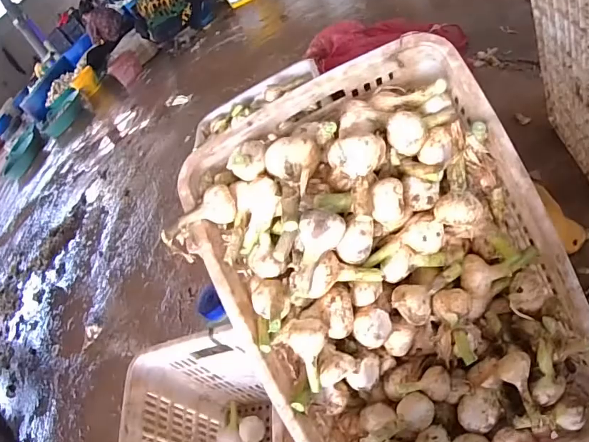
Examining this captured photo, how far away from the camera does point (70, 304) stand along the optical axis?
1726mm

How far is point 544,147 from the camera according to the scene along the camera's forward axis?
0.969m

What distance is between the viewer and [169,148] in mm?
2068

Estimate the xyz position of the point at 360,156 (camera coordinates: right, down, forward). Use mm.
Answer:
(65, -67, 446)

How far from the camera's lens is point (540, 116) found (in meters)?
1.041

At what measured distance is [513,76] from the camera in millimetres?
1244

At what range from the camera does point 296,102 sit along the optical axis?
0.501m

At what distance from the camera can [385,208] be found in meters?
0.461

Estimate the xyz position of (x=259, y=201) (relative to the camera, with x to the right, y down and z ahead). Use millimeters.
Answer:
(-40, -22, 500)

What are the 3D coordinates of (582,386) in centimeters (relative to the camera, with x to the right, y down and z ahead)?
(35.3, 20.1, 43.1)

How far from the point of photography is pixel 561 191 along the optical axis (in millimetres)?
860

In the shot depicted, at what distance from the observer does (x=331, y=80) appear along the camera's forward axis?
19.26 inches

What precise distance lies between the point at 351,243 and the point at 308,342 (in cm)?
11.4
